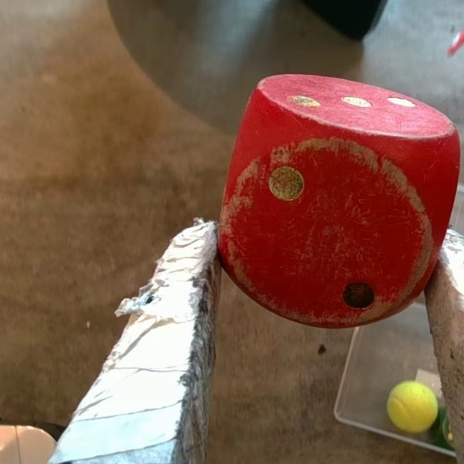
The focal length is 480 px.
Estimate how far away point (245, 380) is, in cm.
69.0
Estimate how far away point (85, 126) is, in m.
0.841
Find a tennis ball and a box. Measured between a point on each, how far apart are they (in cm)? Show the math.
Tennis ball: pixel (413, 405), depth ≈ 61.9 cm
Box: pixel (376, 369), depth ≈ 69.1 cm
Difference across the image ≈ 4.6 cm
Depth difference = 69.1 − 61.9 = 7.2 cm
Total distance = √(difference across the image² + depth difference²) = √(4.6² + 7.2²) = 8.5 cm
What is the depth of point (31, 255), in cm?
75.7
